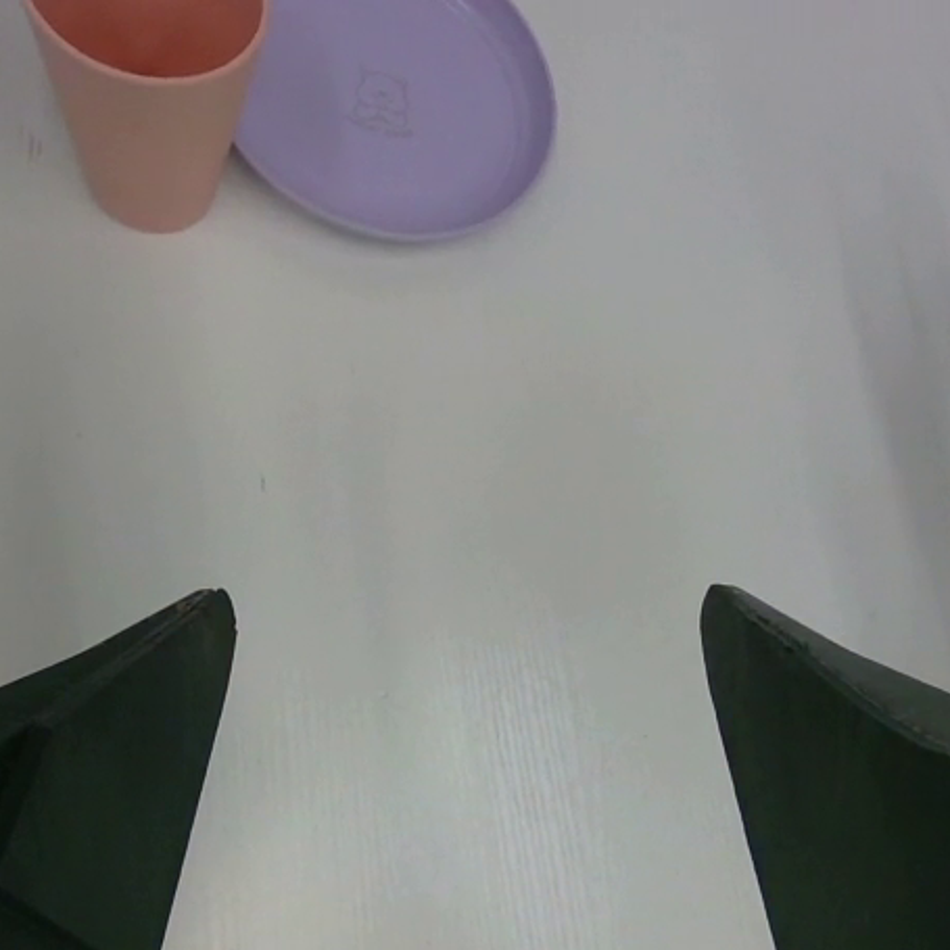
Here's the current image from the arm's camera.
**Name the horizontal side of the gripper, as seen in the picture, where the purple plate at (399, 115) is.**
Left.

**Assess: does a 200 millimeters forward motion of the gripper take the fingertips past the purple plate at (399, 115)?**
No.

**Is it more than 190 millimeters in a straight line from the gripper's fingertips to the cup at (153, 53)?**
Yes.

